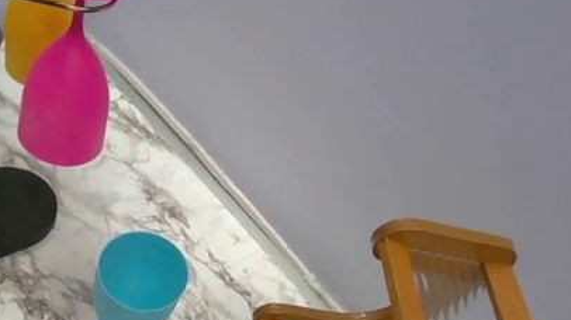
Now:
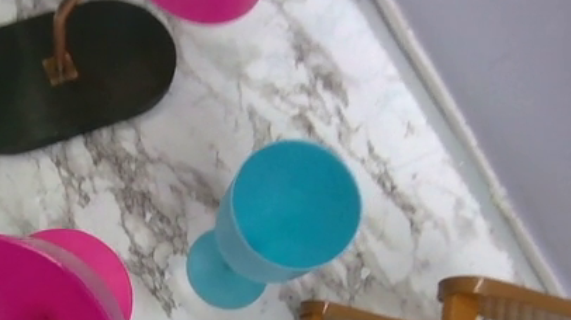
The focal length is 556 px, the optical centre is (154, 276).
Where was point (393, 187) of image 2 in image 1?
[231, 279]
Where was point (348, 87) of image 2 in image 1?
[187, 215]
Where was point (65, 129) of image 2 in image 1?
out of view
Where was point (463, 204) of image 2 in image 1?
[284, 286]
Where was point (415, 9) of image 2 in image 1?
[225, 161]
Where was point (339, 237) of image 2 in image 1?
[176, 286]
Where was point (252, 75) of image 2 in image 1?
[115, 211]
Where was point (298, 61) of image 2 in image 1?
[149, 200]
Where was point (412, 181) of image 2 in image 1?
[245, 274]
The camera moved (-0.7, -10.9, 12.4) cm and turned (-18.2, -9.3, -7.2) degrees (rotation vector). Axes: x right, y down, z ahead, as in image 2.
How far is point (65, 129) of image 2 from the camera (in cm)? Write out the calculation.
In image 1: out of view, so can't triangulate
Depth ≈ 48.9 cm
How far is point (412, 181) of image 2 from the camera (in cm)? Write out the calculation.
In image 1: (245, 274)
Lens distortion: small
With the camera's turn undone = (245, 274) rotated by (18.2, 9.3, 7.2) degrees = (360, 106)
Shift in y = 106 - 181 = -75 px
Pixels from centre = 106 - 276 = -170 px
Depth = (focal length × move down - pixels from centre × move ahead) / shift = (556 × (-10.9) - (-170) × 12.4) / (-75) = (-6060.4 - (-2108)) / (-75) = -3952.4 / (-75) = 52.7 cm
